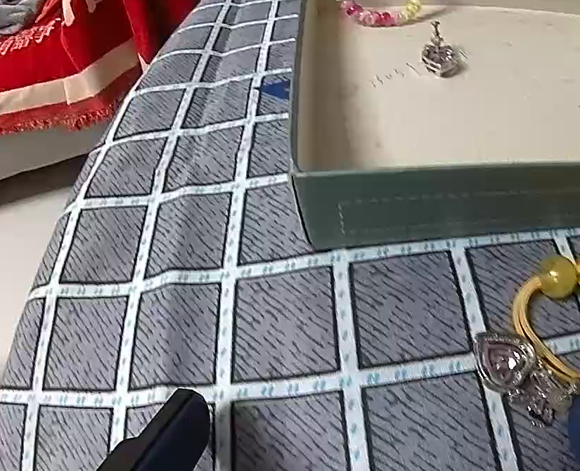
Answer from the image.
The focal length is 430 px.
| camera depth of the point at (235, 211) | 17.0 centimetres |
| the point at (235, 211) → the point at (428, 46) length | 13.4 centimetres |
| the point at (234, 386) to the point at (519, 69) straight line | 20.4 centimetres |
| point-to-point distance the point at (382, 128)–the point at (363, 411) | 11.7 centimetres |
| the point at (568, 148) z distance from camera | 15.4 centimetres |
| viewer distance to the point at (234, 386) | 12.5 centimetres |
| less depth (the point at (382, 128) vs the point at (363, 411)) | the point at (363, 411) |
